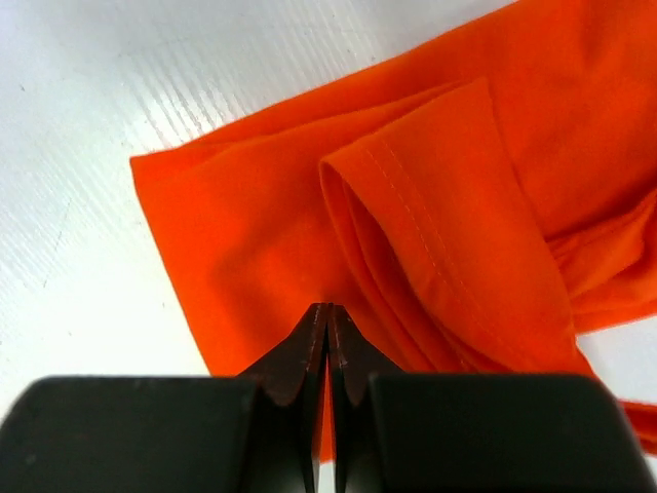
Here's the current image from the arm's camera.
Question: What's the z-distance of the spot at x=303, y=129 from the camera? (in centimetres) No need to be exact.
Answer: 14

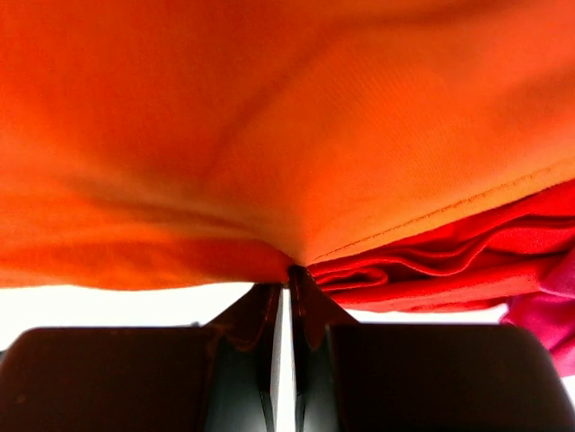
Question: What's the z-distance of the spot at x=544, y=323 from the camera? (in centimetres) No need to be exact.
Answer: 20

